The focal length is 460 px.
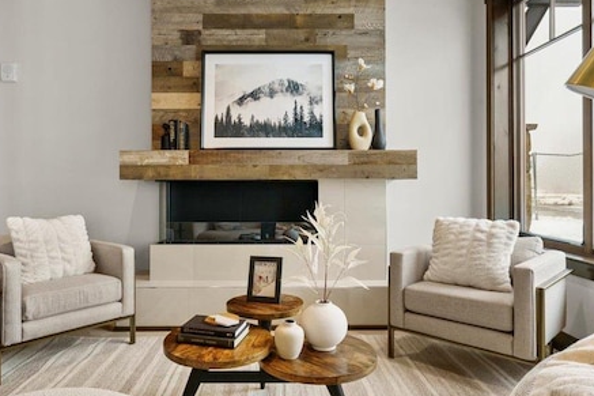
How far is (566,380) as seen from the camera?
26.4 inches

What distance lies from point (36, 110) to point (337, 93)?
2564 mm

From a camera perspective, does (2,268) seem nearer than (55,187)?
Yes

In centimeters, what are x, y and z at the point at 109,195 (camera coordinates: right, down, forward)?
(-162, -3, 382)

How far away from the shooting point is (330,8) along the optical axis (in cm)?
366

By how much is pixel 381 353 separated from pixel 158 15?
3013mm

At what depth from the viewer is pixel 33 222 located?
9.60 ft

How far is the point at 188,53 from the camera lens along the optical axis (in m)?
3.61

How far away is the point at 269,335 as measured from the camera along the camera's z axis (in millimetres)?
2077

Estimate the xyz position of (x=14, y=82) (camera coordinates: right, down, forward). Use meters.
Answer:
(-2.42, -0.99, 3.72)

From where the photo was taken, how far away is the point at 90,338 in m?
3.17

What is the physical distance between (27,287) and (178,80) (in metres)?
1.89

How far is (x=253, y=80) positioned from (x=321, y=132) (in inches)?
27.0

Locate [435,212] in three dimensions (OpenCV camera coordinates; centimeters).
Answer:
(119, 12, 407)

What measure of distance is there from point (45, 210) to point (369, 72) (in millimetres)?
2963

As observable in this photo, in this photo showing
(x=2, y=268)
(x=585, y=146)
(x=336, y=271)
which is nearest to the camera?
(x=2, y=268)

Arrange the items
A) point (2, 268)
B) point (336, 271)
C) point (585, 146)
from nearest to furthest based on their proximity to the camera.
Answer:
point (2, 268)
point (585, 146)
point (336, 271)

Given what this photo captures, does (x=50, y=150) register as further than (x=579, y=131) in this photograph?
Yes

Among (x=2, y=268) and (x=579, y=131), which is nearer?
(x=2, y=268)

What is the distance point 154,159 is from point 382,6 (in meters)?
2.19

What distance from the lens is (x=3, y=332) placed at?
242cm

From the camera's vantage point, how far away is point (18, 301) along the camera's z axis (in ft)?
8.13

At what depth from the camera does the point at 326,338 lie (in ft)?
6.32
